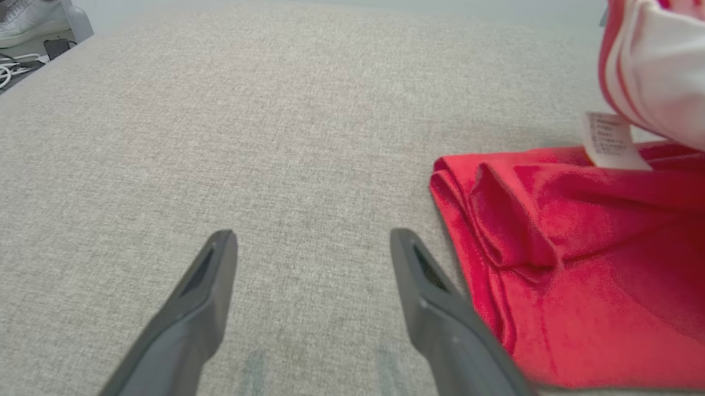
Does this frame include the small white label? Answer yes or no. Yes
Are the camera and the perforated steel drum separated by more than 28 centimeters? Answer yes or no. Not visible
